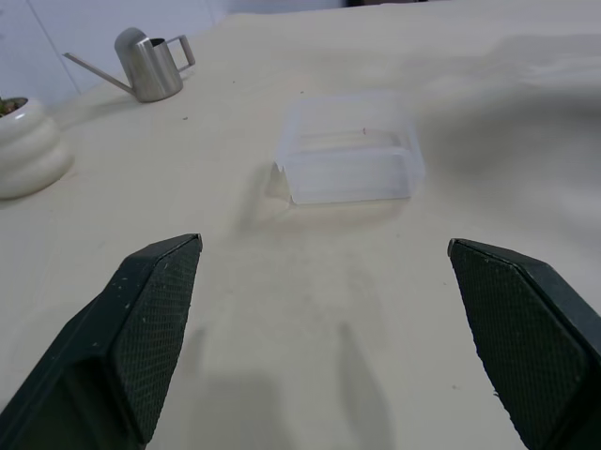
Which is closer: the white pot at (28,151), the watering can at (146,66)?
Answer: the white pot
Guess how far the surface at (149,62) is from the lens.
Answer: 51.6 cm
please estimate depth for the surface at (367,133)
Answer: 36.2 cm
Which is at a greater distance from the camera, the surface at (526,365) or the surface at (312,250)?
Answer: the surface at (312,250)
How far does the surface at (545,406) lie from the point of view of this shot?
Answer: 6.5 cm
